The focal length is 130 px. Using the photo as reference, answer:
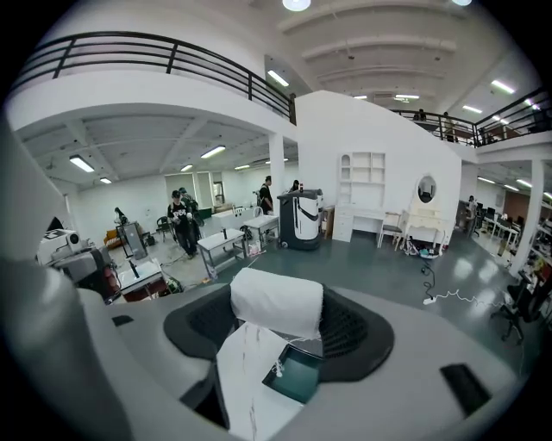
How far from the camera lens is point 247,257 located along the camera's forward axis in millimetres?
2323

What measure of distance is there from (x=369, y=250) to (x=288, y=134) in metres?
3.046

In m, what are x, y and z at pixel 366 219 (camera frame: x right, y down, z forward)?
(2.072, -0.092, 2.697)

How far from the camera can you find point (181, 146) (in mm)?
2538

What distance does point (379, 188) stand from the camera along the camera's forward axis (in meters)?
2.291

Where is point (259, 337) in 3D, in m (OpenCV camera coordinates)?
(-0.070, 0.427, 0.393)

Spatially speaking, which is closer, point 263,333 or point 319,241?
point 263,333

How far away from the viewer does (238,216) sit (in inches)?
191.26

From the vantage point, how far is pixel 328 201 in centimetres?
306.4

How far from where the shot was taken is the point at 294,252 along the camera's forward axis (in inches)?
92.32

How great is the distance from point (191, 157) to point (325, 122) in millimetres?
4325

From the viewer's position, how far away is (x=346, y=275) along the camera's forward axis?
1654 millimetres

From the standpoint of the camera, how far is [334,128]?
2452mm

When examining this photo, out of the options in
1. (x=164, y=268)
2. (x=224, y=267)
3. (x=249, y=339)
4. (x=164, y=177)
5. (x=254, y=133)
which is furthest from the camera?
(x=164, y=177)

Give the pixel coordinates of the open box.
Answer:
(298, 375)

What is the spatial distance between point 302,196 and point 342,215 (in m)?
1.011

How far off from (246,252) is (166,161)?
4.203m

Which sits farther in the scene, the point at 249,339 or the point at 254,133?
the point at 254,133
